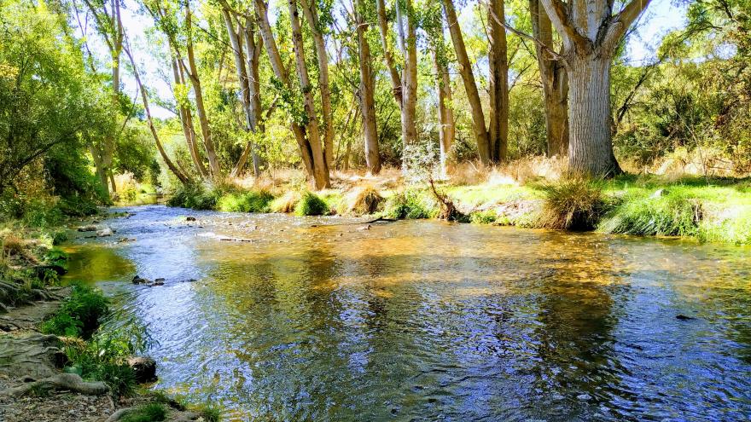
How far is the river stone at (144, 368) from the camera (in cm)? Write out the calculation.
Edges: (128, 364), (156, 364)
Physical size ≈ 23.8 cm
Apparent size = 156 − 128 = 28 px
Focal length ≈ 490 px
Depth = focal length × physical size / apparent size = 490 × 23.8 / 28 = 416.5 cm
